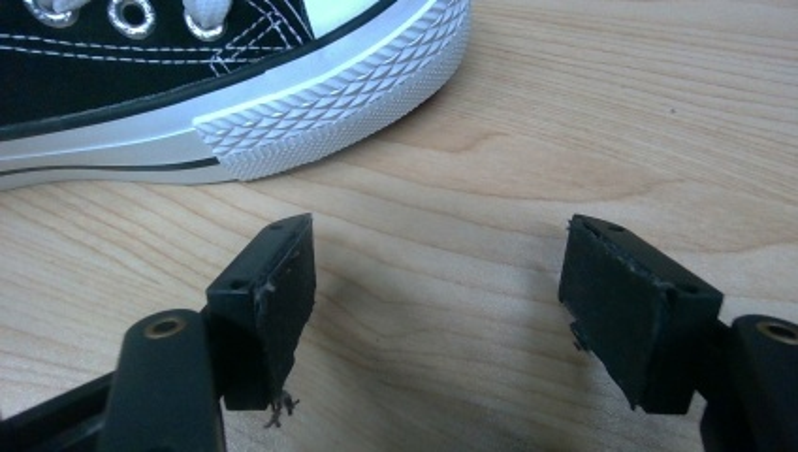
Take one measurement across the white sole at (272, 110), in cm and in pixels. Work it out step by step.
Physical size ≈ 13.1 cm
Opposite edges: (81, 178), (466, 42)
Apparent size = √((466 - 81)² + (178 - 42)²) = 408 px
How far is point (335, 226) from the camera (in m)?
0.122
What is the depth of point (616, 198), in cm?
12.2
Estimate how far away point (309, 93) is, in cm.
10.6
